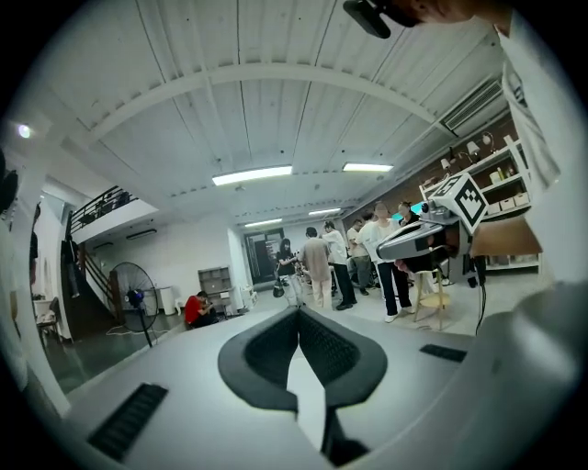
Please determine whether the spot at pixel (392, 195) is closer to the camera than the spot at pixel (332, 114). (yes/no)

no

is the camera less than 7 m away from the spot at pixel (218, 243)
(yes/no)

yes

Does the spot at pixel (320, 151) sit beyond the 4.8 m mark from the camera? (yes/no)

no

